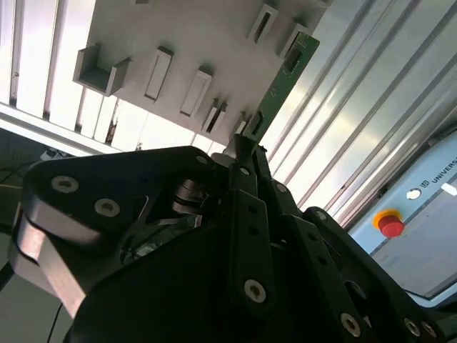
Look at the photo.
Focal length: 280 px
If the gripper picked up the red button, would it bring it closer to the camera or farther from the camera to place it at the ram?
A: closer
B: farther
A: closer
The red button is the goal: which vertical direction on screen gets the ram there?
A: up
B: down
B: down
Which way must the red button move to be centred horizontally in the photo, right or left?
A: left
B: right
A: left
